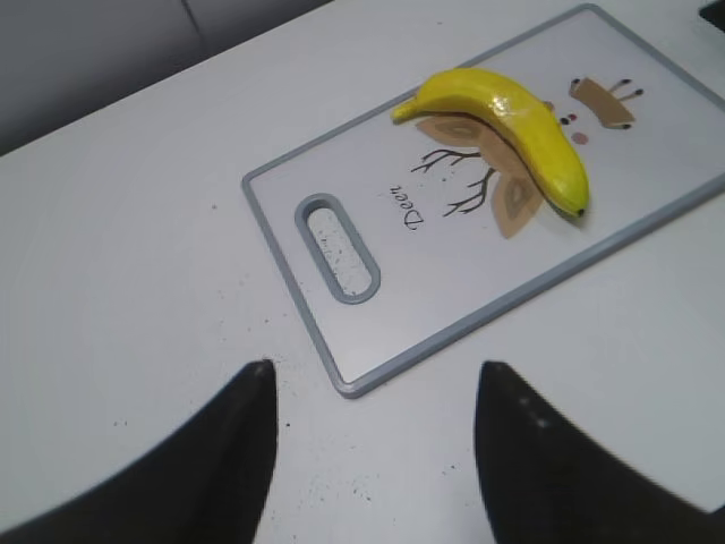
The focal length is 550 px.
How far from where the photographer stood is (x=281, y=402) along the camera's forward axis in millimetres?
384

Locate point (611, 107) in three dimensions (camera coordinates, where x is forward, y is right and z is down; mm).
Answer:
(444, 194, -118)

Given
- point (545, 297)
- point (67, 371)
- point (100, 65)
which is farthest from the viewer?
point (100, 65)

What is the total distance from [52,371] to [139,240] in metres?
0.121

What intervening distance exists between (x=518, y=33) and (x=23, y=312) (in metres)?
0.496

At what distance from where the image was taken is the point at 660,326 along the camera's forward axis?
0.360m

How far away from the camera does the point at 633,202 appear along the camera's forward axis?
1.316ft

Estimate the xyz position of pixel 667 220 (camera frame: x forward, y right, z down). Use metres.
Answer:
(0.394, 0.212, -0.025)

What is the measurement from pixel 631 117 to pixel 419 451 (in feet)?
0.985

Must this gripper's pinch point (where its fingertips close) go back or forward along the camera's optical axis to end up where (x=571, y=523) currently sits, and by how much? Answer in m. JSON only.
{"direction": "back", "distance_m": 0.050}

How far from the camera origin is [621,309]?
37.0 centimetres

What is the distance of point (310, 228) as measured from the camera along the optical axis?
0.449 m

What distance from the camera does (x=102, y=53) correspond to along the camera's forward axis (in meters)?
0.576

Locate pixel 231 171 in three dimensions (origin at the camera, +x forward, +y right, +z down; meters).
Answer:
(0.498, -0.120, -0.076)

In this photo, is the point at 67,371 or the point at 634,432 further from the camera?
the point at 67,371

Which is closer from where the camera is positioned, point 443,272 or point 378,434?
point 378,434

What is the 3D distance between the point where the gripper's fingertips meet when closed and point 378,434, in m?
0.255

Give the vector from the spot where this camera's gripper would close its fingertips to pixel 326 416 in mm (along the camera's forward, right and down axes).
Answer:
(253, -29, 75)

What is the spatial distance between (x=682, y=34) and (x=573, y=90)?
0.368 ft

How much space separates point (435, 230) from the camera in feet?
1.381

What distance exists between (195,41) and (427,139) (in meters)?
0.310

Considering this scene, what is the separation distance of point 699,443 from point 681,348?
58 mm

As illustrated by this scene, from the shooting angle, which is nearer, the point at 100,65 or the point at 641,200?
the point at 641,200

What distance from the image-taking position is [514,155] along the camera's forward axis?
43.8 cm

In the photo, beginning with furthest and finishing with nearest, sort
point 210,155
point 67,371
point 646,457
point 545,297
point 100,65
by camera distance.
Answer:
point 100,65
point 210,155
point 67,371
point 545,297
point 646,457

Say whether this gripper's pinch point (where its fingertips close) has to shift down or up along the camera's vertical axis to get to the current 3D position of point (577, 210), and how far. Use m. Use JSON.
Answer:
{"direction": "up", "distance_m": 0.064}

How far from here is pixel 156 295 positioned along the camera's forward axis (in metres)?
0.447
